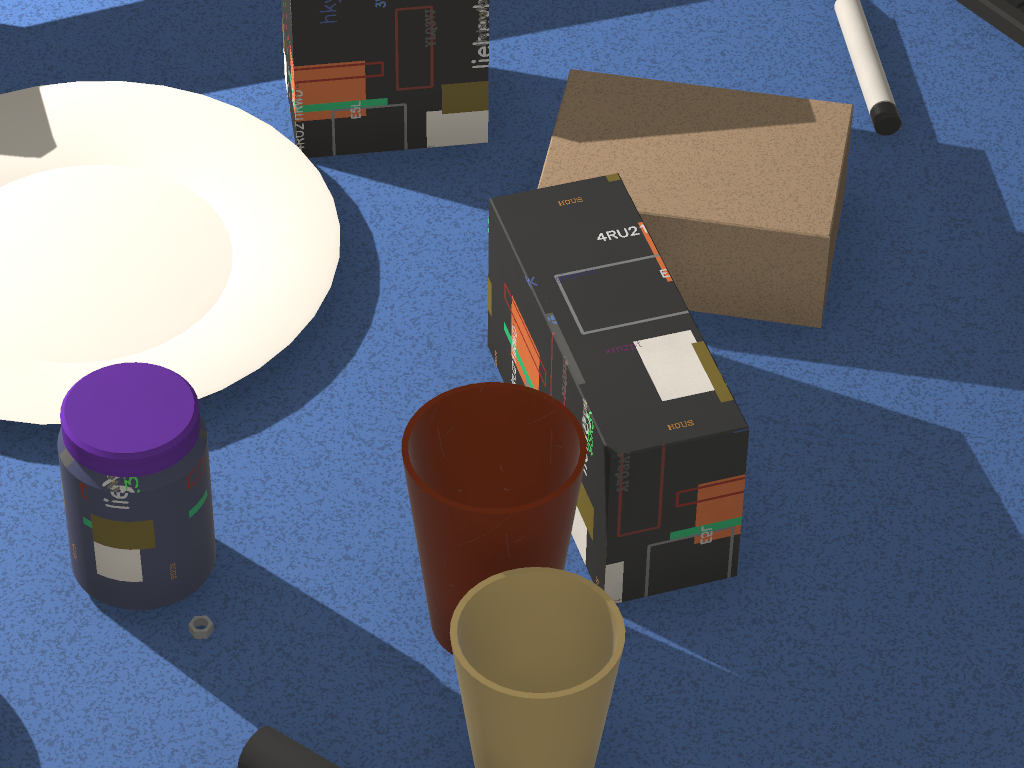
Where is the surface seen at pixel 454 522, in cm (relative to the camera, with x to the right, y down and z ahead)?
(-2.5, 5.9, 142.6)

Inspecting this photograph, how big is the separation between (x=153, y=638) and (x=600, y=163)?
0.34 metres

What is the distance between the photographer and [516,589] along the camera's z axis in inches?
56.18

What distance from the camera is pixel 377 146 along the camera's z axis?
1752mm

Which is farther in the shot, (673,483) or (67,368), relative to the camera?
(67,368)

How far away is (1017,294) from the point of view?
1.68 m

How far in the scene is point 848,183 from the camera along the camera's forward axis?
174.2cm

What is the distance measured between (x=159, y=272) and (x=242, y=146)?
9.6 centimetres

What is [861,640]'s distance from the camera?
1.51 m

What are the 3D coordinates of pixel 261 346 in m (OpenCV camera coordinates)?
(-0.122, -0.018, 1.628)

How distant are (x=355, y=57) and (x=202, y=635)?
0.35m

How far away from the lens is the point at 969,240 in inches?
67.38

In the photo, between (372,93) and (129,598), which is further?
(372,93)

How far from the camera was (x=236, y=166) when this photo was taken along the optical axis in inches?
68.10

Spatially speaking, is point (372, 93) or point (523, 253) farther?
point (372, 93)

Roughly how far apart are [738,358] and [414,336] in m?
0.16

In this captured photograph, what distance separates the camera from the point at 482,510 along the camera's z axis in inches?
55.76

